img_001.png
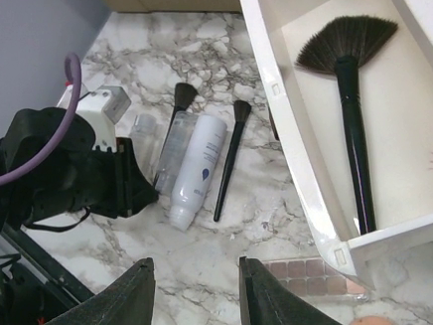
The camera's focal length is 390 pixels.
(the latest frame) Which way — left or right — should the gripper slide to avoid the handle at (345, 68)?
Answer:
Left.
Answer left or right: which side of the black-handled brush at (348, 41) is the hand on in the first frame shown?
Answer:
Left.
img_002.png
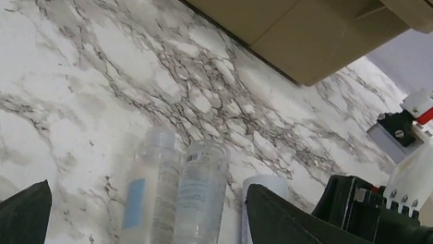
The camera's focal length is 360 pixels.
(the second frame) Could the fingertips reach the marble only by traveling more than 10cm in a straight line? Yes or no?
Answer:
Yes.
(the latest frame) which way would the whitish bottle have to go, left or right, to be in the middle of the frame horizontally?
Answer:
Right.
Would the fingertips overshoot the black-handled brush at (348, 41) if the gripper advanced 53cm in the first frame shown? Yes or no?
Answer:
Yes.
